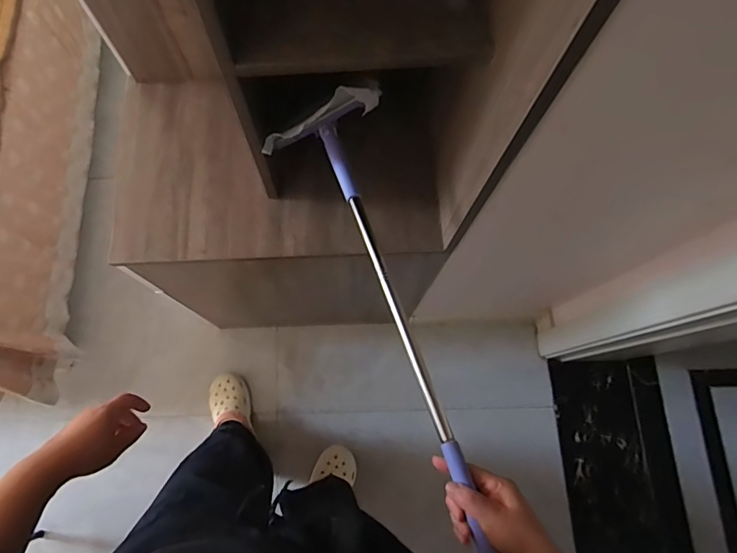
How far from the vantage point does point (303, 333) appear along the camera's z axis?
140.7cm

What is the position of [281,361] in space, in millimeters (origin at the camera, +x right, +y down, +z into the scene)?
(-272, 263, 1408)

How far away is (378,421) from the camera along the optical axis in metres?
1.332

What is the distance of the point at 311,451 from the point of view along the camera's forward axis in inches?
54.23

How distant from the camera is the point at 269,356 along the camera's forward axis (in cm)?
141.2

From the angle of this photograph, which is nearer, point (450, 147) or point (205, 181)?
point (450, 147)

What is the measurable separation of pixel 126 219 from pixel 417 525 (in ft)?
3.440

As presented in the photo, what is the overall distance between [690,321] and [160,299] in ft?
4.657

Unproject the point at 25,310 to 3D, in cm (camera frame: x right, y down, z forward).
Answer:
(-86.7, 8.7, 109.7)

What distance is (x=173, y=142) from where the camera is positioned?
85.2 centimetres

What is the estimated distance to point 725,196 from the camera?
73.7 cm

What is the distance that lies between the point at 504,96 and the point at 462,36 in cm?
9.0

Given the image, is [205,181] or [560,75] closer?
[560,75]

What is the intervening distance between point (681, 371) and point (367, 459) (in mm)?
966

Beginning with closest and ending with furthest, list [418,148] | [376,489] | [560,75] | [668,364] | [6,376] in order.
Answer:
[560,75] < [418,148] < [6,376] < [376,489] < [668,364]

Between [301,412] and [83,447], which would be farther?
[301,412]

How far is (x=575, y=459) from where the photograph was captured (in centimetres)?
139.6

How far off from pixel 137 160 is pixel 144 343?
0.869 m

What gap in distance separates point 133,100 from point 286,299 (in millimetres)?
530

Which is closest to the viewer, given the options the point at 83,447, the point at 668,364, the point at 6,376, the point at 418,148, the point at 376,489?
the point at 83,447

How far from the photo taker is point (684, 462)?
1385 mm

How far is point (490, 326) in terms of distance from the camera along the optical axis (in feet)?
4.976

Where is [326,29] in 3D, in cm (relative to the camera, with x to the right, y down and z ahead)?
(-4.8, -26.8, 51.3)
